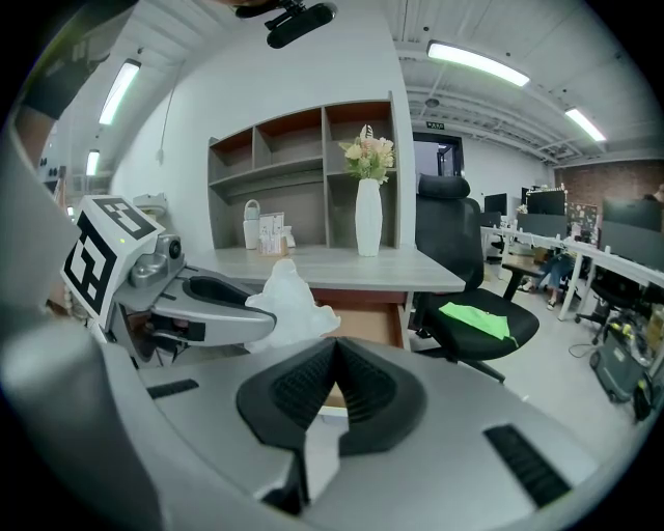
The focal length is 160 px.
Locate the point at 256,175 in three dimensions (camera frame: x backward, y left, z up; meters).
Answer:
(-0.605, 0.353, 0.386)

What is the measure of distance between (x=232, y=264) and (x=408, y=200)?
67.8cm

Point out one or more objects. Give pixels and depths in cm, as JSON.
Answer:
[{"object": "wad", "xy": [288, 302], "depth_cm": 14.4}, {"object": "drawer", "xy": [366, 324], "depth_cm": 34.2}]

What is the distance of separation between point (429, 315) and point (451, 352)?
19.4 cm

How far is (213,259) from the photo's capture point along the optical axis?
488 millimetres

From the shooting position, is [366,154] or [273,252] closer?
[366,154]

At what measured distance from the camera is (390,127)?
460 millimetres

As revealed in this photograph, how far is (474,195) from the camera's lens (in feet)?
8.295

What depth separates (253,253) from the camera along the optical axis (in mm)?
560

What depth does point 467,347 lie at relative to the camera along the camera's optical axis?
39.7 cm

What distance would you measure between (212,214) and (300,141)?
565 mm

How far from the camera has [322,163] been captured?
0.546 metres

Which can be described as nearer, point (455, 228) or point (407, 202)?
point (407, 202)

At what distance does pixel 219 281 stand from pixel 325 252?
391mm

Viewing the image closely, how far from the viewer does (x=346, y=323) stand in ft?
1.149

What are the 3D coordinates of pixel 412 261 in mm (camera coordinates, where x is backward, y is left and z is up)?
(-366, -191, 0)

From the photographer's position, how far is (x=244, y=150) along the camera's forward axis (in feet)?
2.131

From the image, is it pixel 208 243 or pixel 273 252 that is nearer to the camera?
pixel 273 252
